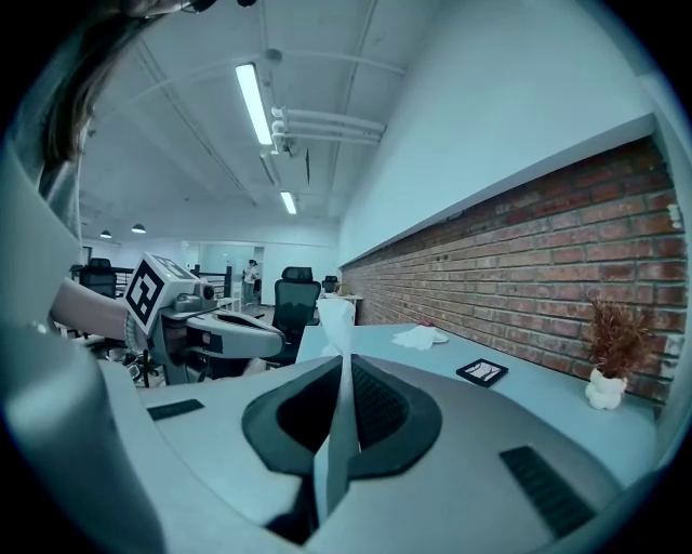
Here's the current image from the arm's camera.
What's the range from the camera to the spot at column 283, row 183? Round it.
115 in.
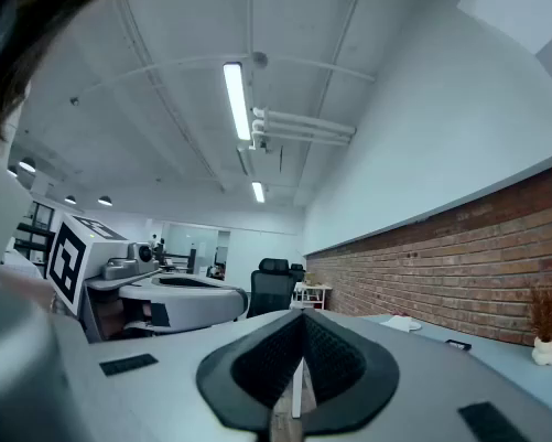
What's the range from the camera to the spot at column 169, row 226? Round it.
225 in.
